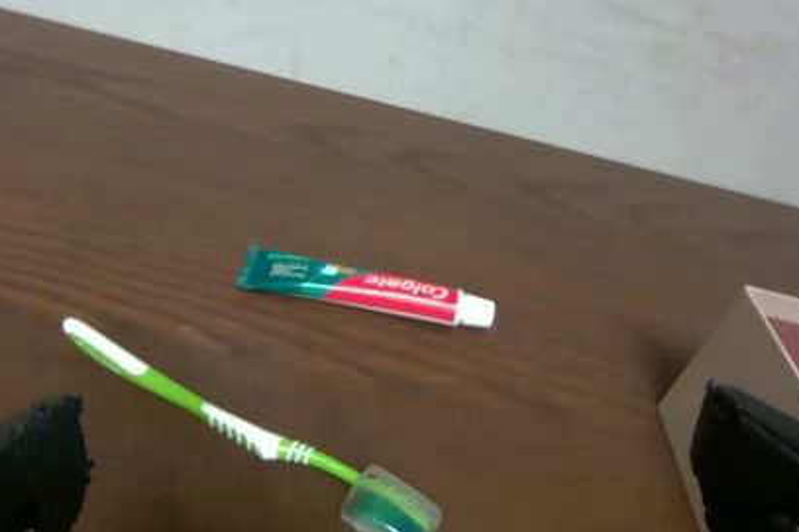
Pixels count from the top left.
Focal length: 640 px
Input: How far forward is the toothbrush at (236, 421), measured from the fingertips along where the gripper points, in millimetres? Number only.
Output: 136
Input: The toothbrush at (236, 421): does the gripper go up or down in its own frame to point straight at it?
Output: down
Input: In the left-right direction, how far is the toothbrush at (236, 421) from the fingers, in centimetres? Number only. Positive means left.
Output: +6.1
